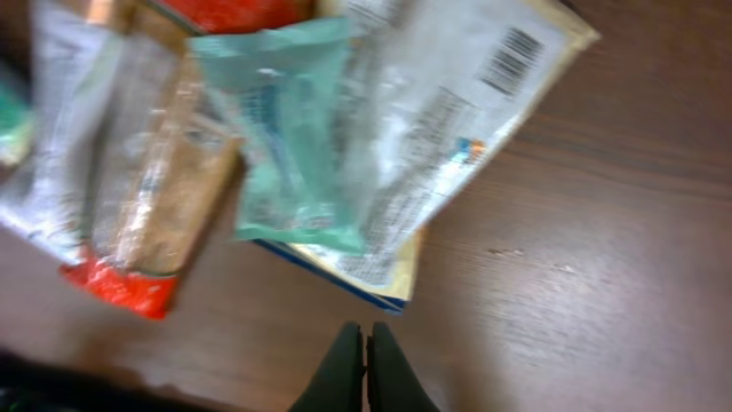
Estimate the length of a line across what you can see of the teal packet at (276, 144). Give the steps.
Actual span: about 12.1 cm
Edge pixels: (271, 29), (281, 241)
Apparent span = sqrt((281 - 271)^2 + (241 - 29)^2) = 212 px
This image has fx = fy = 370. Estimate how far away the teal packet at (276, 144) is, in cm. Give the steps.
Distance = focal length * actual span / apparent span = 370 * 12.1 / 212 = 21.1 cm
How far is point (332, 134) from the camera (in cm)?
20.7
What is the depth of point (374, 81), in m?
0.20
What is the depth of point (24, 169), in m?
0.25
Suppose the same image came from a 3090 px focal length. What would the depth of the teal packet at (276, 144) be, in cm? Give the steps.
Distance = focal length * actual span / apparent span = 3090 * 12.1 / 212 = 176.4 cm
